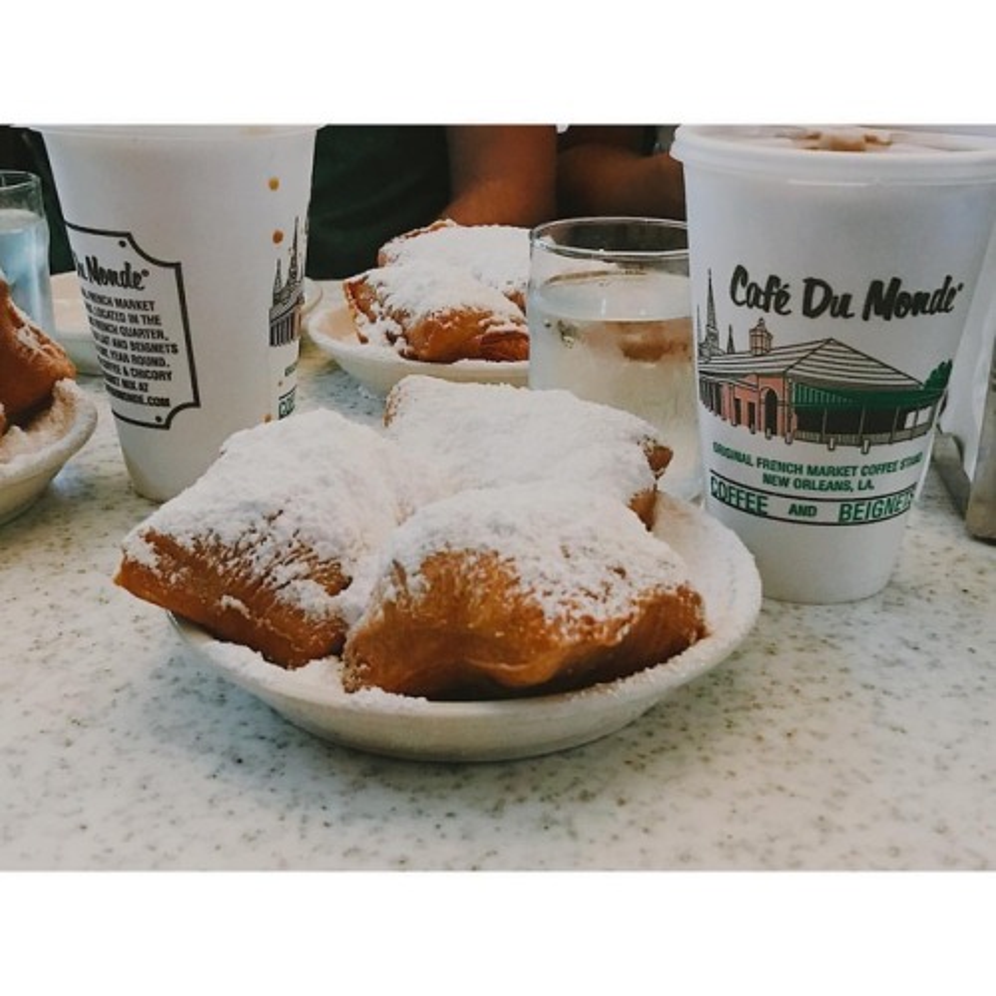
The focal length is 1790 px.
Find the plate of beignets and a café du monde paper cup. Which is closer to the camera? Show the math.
Plate of beignets: pixel (445, 574), depth ≈ 44.6 cm
Café du monde paper cup: pixel (188, 281), depth ≈ 57.7 cm
Depths: 44.6 < 57.7
Closer to the camera: plate of beignets
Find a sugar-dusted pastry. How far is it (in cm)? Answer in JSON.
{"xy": [522, 596], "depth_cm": 43.7}
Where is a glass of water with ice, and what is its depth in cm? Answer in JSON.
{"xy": [620, 325], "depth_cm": 62.4}
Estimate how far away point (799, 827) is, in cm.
44.6
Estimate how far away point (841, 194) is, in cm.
49.3
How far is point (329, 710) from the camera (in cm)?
44.5
